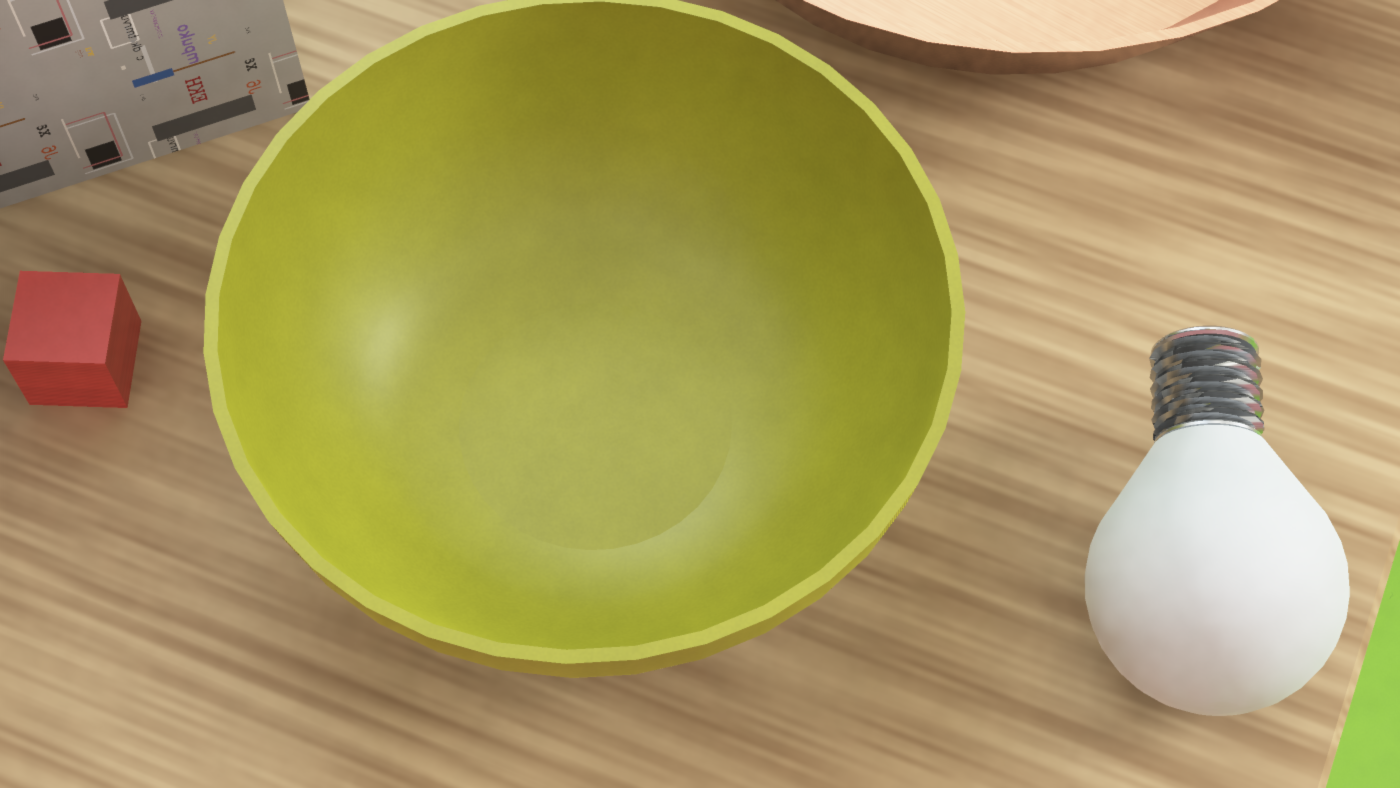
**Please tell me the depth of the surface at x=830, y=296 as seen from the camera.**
Its depth is about 55.5 cm.

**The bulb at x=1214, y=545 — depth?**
Looks like 48.8 cm.

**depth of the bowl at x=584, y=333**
It's 57.0 cm away.

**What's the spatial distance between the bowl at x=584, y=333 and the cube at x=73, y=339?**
Looks like 12.3 cm.

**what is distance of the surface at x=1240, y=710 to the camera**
Looks like 50.3 cm.

